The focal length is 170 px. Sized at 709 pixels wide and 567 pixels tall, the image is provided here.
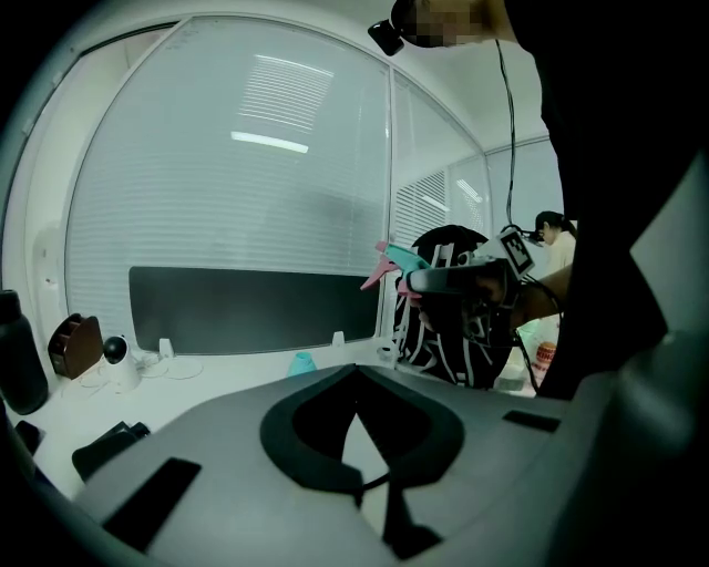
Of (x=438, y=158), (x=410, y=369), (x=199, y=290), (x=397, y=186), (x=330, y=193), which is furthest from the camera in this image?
(x=438, y=158)

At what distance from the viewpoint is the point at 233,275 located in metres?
0.392

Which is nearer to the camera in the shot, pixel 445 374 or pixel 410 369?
pixel 445 374

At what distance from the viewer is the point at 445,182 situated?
0.872m

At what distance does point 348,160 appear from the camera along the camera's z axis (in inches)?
22.51

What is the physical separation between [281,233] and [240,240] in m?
0.128

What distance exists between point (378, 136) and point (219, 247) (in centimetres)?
79.6

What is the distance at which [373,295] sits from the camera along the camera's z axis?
62.6cm

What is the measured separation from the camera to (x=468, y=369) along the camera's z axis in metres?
0.316

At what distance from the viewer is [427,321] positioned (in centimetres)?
22.2

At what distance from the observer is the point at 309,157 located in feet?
1.634

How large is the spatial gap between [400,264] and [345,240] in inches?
16.56

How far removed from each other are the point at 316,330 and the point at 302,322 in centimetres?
5.4

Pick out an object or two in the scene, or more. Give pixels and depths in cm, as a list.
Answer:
- blinds (222, 200): 38.9 cm

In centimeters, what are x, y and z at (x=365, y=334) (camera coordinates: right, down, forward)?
(4.2, 20.1, 63.1)

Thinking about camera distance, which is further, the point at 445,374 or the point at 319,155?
the point at 319,155

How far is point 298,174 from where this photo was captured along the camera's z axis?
1.611 ft

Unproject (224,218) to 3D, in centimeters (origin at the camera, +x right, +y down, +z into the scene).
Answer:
(-38.2, -19.1, 40.2)
